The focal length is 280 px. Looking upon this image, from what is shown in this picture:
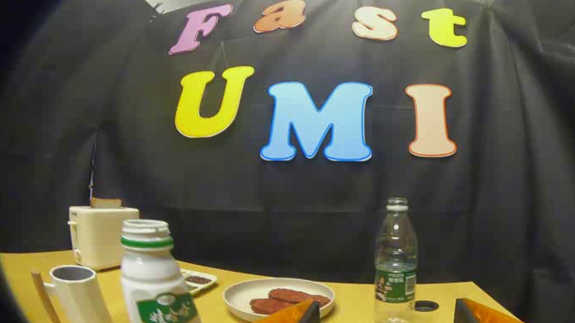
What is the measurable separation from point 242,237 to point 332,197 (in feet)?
1.107

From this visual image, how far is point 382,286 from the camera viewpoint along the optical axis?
0.320 m

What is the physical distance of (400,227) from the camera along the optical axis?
0.334m

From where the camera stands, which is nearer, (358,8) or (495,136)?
(495,136)

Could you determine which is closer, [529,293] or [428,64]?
[529,293]

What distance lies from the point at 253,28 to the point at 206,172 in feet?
2.273

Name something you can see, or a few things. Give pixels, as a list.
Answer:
- white bottle (156, 287)
- cup (85, 304)
- clear bottle (395, 267)

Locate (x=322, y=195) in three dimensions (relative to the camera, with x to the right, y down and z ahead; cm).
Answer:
(10.5, 11.7, 82.2)

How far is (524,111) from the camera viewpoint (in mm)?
614

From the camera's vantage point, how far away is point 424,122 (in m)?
0.785

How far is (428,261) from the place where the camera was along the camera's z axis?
0.690 metres

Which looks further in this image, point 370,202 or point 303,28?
point 303,28

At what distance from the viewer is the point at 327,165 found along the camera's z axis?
83.8 cm

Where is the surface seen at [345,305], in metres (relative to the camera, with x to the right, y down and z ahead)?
(0.085, 0.293, 0.423)

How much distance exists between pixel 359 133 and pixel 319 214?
0.311 m

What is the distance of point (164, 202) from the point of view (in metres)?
1.007

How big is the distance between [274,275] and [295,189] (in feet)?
1.051

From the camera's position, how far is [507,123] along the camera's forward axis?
25.49 inches
